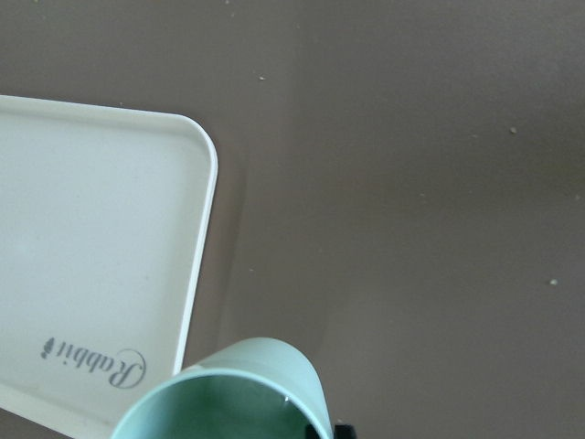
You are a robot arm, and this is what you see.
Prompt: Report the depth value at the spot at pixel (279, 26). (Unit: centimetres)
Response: The camera is 27.2 cm from the spot at pixel (279, 26).

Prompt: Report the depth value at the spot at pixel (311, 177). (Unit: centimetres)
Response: The camera is 25.8 cm from the spot at pixel (311, 177).

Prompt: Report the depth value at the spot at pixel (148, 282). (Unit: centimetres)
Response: The camera is 28.3 cm from the spot at pixel (148, 282).

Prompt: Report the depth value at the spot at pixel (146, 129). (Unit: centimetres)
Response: The camera is 29.3 cm from the spot at pixel (146, 129).

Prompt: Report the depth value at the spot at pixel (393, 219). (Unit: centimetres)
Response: The camera is 24.1 cm from the spot at pixel (393, 219).

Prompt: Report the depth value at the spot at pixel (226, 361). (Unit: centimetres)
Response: The camera is 21.1 cm from the spot at pixel (226, 361).

